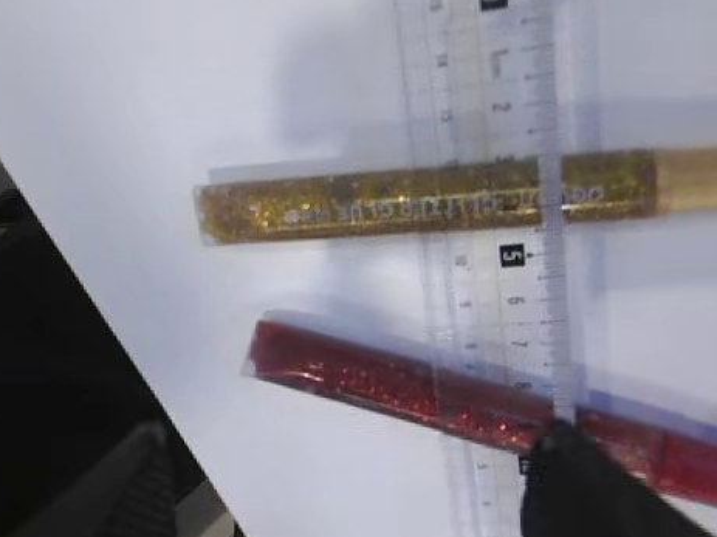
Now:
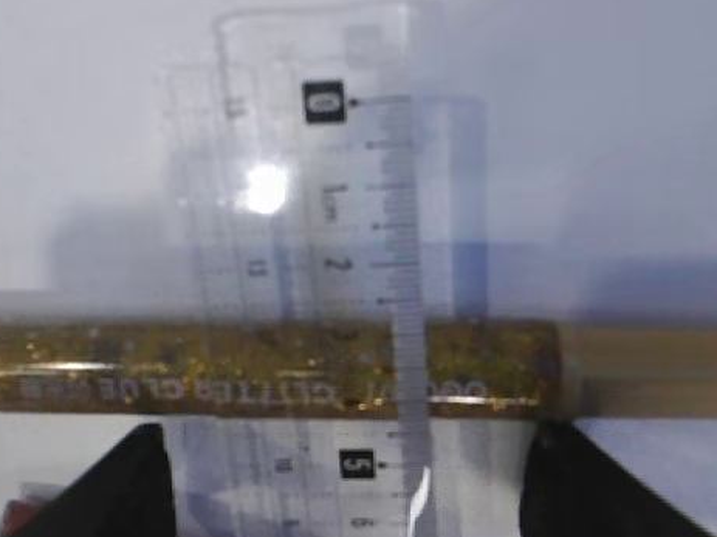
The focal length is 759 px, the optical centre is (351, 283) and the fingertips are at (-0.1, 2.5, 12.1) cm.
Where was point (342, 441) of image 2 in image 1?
[502, 240]
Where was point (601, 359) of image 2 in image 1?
[685, 169]
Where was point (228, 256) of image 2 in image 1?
[427, 107]
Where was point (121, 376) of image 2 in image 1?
[351, 204]
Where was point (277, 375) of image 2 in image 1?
[457, 194]
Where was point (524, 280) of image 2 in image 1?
[627, 124]
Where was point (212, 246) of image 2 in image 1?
[417, 102]
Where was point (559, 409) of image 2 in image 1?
[656, 207]
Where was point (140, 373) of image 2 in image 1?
[363, 201]
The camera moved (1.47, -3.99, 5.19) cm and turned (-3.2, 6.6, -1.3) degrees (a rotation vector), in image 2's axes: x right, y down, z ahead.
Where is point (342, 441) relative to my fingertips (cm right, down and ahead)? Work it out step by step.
Same point in image 1: (502, 240)
Lens distortion: small
Without the rotation = (502, 240) rotated by (3.2, -6.6, 1.3) degrees = (415, 201)
Parallax in y = 201 − 441 = -240 px
Pixels from centre = 201 − 283 = -82 px
Depth = (focal length × move down − pixels from centre × move ahead) / parallax = (759 × (-3.99) − (-82) × 5.19) / (-240) = (-3028.41 − (-425.58)) / (-240) = -2602.83 / (-240) = 10.8 cm
Right of the camera = (x − centre x) × depth / focal length = (342 − 351) × 10.8 / 759 = -0.1 cm
Down from the camera = (y − centre y) × depth / focal length = (441 − 283) × 10.8 / 759 = 2.2 cm
Offset = (right, down, depth) − fingertips = (-0.1, 2.2, 10.8) − (-0.1, 2.5, 12.1) = (0.0, -0.3, -1.3) cm
Is that point where the fingertips would close? yes
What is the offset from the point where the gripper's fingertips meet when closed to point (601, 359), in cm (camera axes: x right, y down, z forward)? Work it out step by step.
Same point in image 1: (685, 169)
Lens distortion: small
Without the rotation = (685, 169) rotated by (3.2, -6.6, 1.3) degrees = (591, 137)
Parallax in y = 137 − 359 = -222 px
Pixels from centre = 137 − 283 = -146 px
Depth = (focal length × move down − pixels from centre × move ahead) / parallax = (759 × (-3.99) − (-146) × 5.19) / (-222) = (-3028.41 − (-757.74)) / (-222) = -2270.67 / (-222) = 10.2 cm
Right of the camera = (x − centre x) × depth / focal length = (601 − 351) × 10.2 / 759 = 3.4 cm
Down from the camera = (y − centre y) × depth / focal length = (359 − 283) × 10.2 / 759 = 1.0 cm
Offset = (right, down, depth) − fingertips = (3.4, 1.0, 10.2) − (-0.1, 2.5, 12.1) = (3.5, -1.5, -1.9) cm
Is that point where the fingertips would close? no
